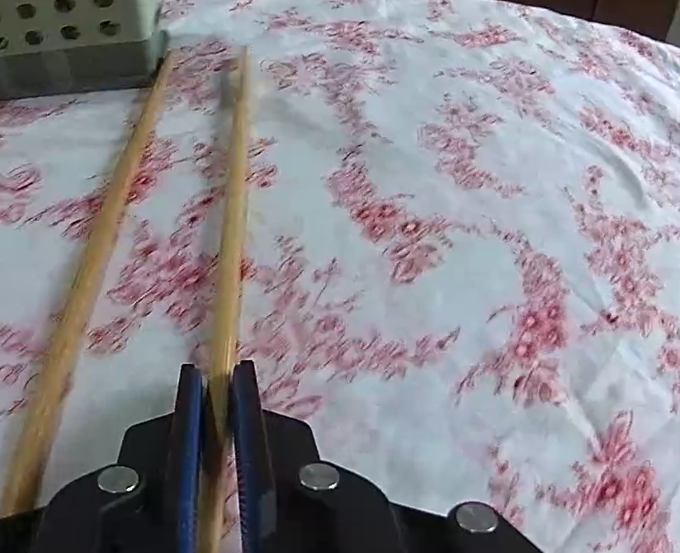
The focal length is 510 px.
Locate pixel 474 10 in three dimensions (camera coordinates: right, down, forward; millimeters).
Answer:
(99, -172, 300)

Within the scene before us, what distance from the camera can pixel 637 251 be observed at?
17.8 centimetres

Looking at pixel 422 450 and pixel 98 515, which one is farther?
pixel 422 450

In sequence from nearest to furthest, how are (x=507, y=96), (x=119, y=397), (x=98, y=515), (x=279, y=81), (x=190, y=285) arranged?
(x=98, y=515), (x=119, y=397), (x=190, y=285), (x=279, y=81), (x=507, y=96)

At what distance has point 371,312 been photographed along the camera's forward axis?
0.145 meters

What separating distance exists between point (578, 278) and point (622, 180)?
78mm

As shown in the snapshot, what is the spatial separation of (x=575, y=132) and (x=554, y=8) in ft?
4.572

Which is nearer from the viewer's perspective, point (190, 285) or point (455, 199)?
point (190, 285)

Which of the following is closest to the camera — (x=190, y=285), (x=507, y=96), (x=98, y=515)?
(x=98, y=515)

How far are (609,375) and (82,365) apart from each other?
15.5 cm

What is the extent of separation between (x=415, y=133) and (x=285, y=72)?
0.219 ft

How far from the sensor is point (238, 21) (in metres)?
0.246

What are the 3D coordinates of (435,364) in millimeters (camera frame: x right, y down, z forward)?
(27, 24, 138)

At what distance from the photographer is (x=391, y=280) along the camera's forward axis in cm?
15.3

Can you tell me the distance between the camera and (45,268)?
136 millimetres

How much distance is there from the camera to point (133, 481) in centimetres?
6.7

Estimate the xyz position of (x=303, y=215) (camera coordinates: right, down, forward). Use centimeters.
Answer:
(-1.2, -2.0, 16.4)

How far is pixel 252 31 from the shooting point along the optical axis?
241 millimetres

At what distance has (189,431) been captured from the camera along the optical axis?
0.084 meters

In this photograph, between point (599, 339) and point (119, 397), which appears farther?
point (599, 339)

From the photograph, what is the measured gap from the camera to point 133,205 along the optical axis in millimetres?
157

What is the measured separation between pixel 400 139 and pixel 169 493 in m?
0.163

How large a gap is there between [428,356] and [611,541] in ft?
0.255
